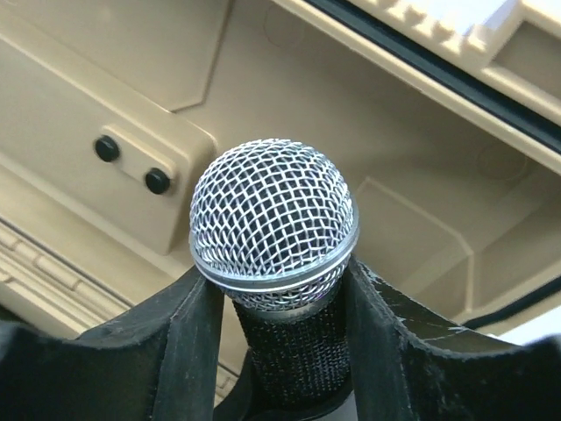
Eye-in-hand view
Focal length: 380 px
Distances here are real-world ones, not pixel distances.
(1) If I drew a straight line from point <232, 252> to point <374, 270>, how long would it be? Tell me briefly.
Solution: ~0.098 m
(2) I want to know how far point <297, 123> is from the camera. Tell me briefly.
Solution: It's about 0.156 m away.
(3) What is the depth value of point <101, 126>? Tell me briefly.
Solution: 0.180 m or so.
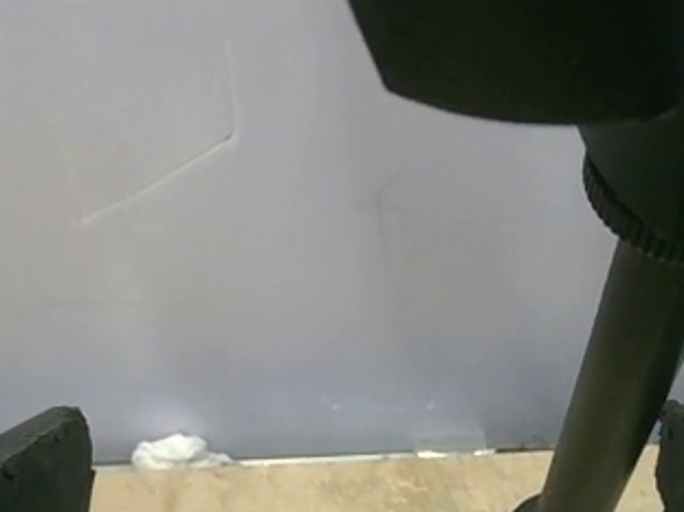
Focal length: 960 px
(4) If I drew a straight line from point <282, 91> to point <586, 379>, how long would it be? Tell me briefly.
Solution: ~0.155 m
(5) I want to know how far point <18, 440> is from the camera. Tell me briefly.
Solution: It's about 0.124 m away.
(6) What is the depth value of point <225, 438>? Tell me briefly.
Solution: 0.361 m or so.
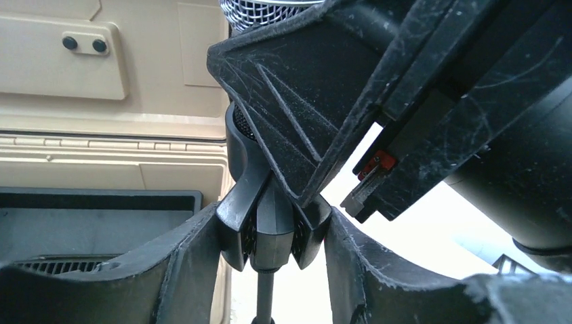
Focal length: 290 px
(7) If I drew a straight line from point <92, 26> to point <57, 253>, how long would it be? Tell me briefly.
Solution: ~0.285 m
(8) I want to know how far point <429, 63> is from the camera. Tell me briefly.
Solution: It's about 0.053 m away.
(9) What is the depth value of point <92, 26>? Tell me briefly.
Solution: 0.311 m or so.
